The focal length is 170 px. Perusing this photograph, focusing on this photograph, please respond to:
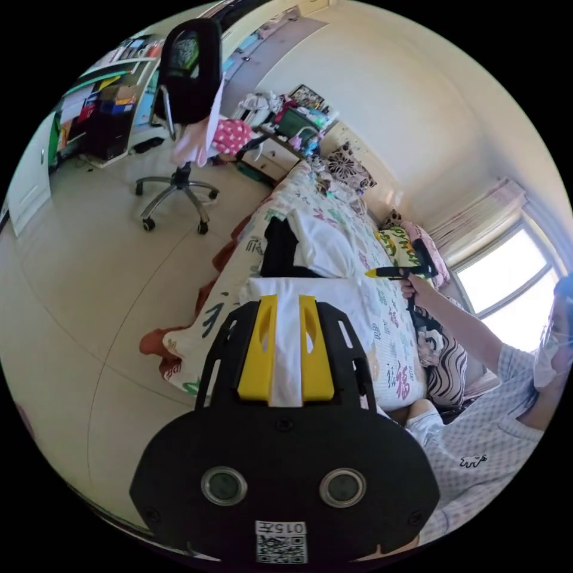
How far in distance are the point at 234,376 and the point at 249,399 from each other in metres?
0.012

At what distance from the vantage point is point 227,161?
1529 mm

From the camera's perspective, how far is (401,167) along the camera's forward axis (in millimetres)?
1737

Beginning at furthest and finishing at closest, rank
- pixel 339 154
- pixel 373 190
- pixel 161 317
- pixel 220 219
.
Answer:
pixel 373 190 → pixel 339 154 → pixel 220 219 → pixel 161 317

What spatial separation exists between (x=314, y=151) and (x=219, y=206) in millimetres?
1445

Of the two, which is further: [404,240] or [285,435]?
[404,240]

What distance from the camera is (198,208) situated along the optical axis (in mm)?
1026

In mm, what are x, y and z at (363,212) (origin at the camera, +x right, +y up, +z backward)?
(932, 1005, -1848)

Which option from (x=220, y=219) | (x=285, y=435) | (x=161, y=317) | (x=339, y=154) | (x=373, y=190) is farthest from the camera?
(x=373, y=190)

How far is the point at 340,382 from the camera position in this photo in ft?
0.211

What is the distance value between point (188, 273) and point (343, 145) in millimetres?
2312

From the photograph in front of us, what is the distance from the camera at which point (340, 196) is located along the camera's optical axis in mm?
1639

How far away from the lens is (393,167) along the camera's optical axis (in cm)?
178.1

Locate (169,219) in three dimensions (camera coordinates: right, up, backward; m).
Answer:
(-0.915, 0.554, -1.007)

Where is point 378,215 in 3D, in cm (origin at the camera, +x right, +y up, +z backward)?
(143.5, 124.9, -233.1)

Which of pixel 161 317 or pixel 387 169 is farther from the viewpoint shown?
pixel 387 169

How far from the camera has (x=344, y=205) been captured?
5.537 ft

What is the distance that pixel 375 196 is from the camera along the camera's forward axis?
84.04 inches

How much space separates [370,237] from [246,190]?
1467 mm

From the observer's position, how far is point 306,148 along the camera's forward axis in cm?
161.9

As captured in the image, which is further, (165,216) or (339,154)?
(339,154)

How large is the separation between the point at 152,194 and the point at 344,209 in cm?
183.3

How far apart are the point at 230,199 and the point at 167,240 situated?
2.520 feet
